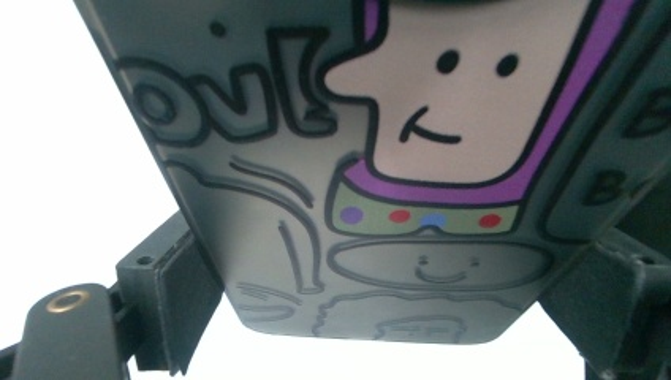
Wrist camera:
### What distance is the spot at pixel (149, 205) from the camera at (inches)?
7.2 in

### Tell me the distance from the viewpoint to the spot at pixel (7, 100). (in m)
0.207 m

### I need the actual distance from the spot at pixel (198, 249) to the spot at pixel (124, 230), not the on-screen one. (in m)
0.135 m

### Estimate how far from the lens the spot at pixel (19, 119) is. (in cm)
20.3 cm

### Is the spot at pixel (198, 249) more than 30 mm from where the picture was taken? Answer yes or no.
Yes

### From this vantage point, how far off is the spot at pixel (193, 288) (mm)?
73 mm

